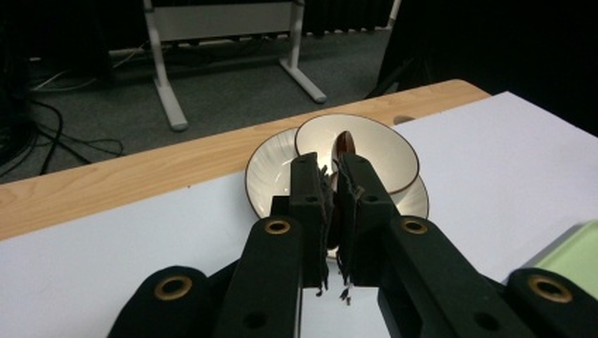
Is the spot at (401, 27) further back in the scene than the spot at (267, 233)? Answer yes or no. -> Yes.
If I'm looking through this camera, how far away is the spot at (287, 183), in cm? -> 32.5 cm.
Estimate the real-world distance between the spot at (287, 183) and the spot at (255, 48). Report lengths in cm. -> 198.8 cm.
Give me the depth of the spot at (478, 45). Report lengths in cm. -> 113.5 cm.
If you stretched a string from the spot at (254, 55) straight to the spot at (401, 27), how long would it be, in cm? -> 98.2 cm.
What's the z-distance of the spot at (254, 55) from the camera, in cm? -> 202.8 cm.
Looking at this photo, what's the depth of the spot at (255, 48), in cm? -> 210.2 cm.
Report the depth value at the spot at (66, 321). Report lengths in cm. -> 21.5 cm.
